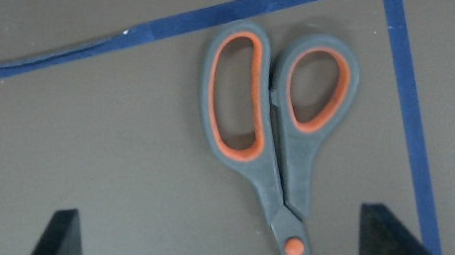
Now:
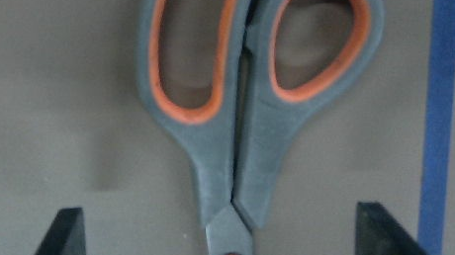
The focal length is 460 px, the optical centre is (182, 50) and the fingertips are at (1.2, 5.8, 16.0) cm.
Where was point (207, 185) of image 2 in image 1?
[266, 197]
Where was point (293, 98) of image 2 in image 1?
[310, 129]
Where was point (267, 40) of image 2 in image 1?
[285, 97]
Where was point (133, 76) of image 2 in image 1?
[203, 139]
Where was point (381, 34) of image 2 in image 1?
[358, 75]
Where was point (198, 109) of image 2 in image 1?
[249, 149]
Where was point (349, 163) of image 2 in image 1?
[357, 163]
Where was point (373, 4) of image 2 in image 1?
[349, 59]
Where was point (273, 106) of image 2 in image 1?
[298, 138]
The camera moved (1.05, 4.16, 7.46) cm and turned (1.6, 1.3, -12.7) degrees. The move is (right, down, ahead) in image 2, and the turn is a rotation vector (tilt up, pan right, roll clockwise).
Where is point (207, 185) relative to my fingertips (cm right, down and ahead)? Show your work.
Match in image 1: (266, 197)
Lens distortion: small
With the camera's turn undone = (266, 197) rotated by (-1.6, -1.3, 12.7) degrees = (220, 225)
Parallax in y = 225 - 185 = 40 px
Pixels from centre = 225 - 50 = 175 px
Depth = (focal length · move down - pixels from centre · move ahead) / parallax = (460 · 4.16 - 175 · 7.46) / 40 = (1913.6 - 1305.5) / 40 = 608.1 / 40 = 15.2 cm
Right of the camera = (x - centre x) · depth / focal length = (207 - 182) · 15.2 / 460 = 0.8 cm
Down from the camera = (y - centre y) · depth / focal length = (185 - 50) · 15.2 / 460 = 4.5 cm
From the fingertips = (right, down, depth) - fingertips = (0.8, 4.5, 15.2) - (1.2, 5.8, 16.0) = (-0.4, -1.3, -0.8) cm
Between the fingers? maybe
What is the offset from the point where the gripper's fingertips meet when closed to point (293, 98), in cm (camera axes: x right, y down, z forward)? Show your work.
Match in image 1: (310, 129)
Lens distortion: small
With the camera's turn undone = (310, 129) rotated by (-1.6, -1.3, 12.7) degrees = (278, 167)
Parallax in y = 167 - 98 = 69 px
Pixels from centre = 167 - 50 = 117 px
Depth = (focal length · move down - pixels from centre · move ahead) / parallax = (460 · 4.16 - 117 · 7.46) / 69 = (1913.6 - 872.82) / 69 = 1040.78 / 69 = 15.1 cm
Right of the camera = (x - centre x) · depth / focal length = (293 - 182) · 15.1 / 460 = 3.6 cm
Down from the camera = (y - centre y) · depth / focal length = (98 - 50) · 15.1 / 460 = 1.6 cm
From the fingertips = (right, down, depth) - fingertips = (3.6, 1.6, 15.1) - (1.2, 5.8, 16.0) = (2.4, -4.2, -0.9) cm
Between the fingers? no
